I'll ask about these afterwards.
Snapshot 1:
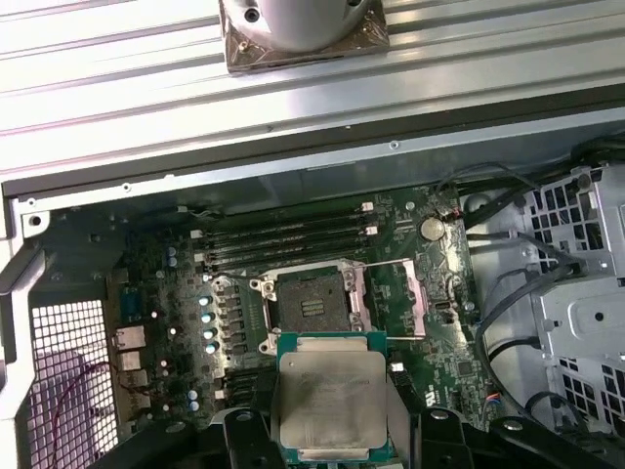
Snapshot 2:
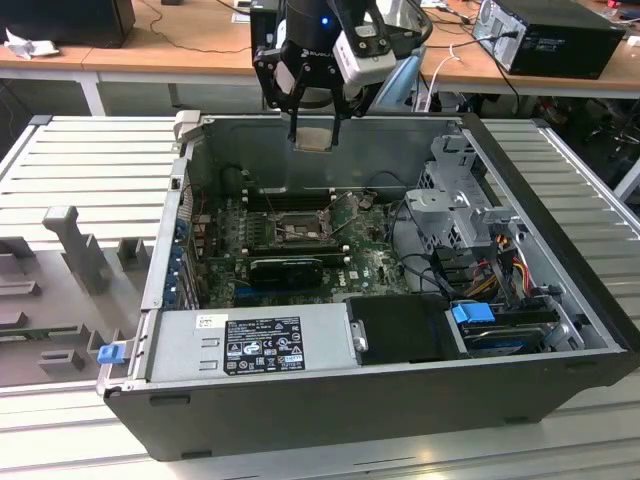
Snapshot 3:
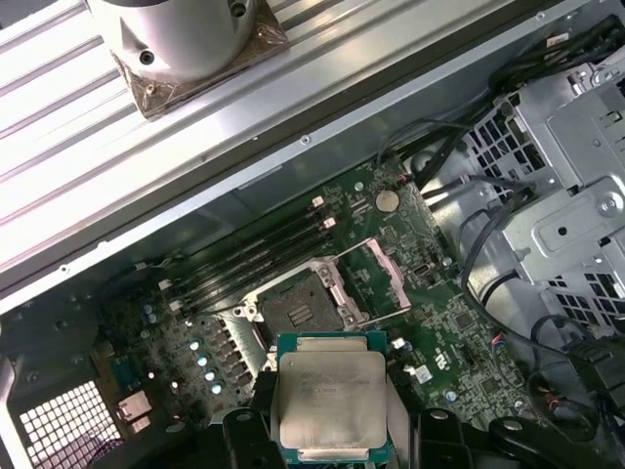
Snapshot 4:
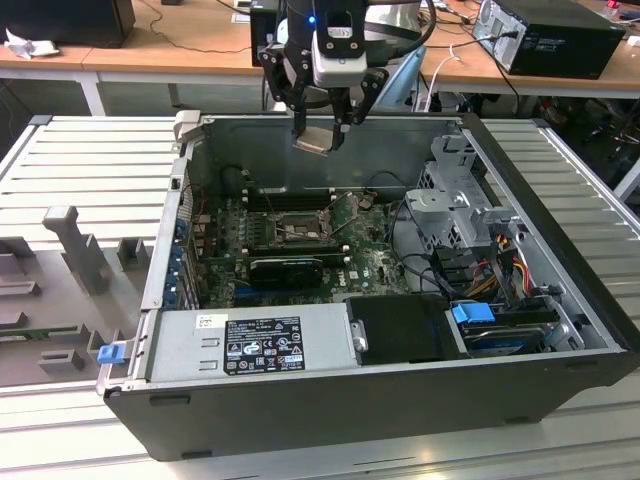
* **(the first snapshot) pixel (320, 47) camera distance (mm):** 364
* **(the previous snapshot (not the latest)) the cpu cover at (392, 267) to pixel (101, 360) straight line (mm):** 254
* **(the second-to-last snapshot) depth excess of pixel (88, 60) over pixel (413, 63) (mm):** 188
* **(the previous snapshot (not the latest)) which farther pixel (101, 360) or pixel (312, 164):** pixel (101, 360)
